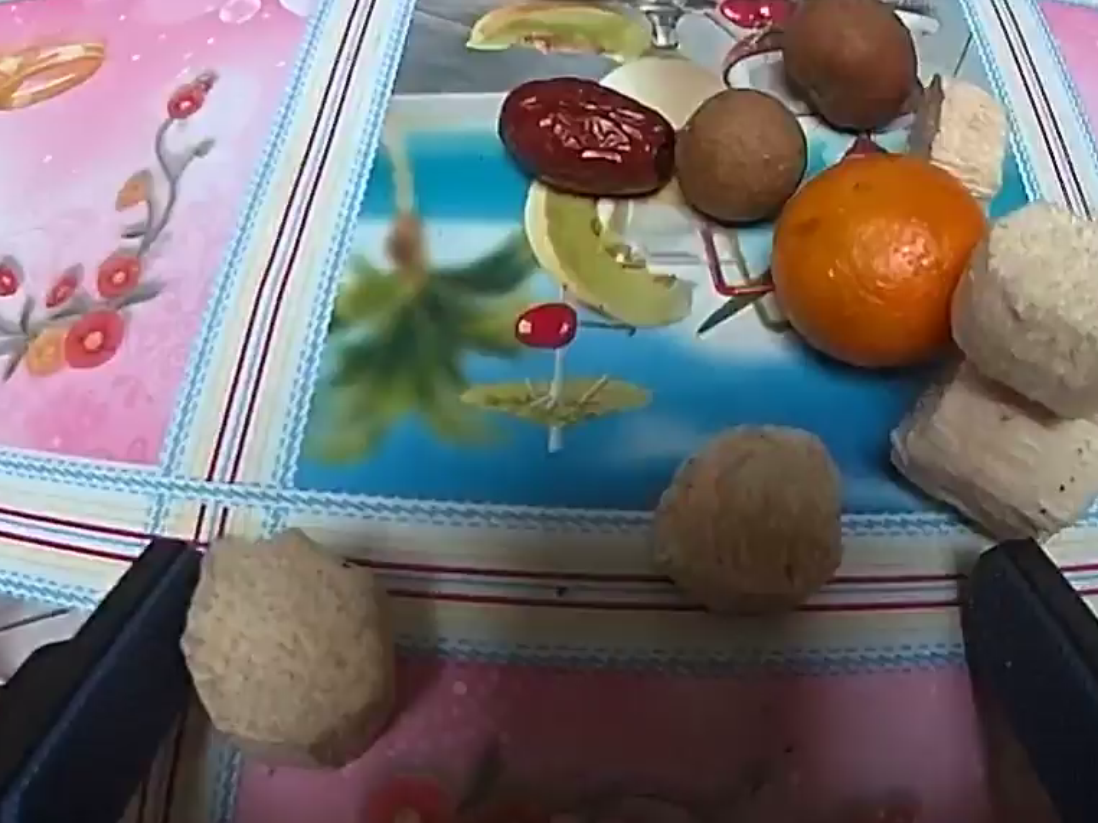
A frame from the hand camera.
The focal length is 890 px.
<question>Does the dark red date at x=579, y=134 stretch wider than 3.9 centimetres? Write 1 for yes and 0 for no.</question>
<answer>0</answer>
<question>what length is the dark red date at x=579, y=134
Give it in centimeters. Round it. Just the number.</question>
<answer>3</answer>
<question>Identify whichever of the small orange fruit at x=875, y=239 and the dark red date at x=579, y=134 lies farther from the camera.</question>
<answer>dark red date</answer>
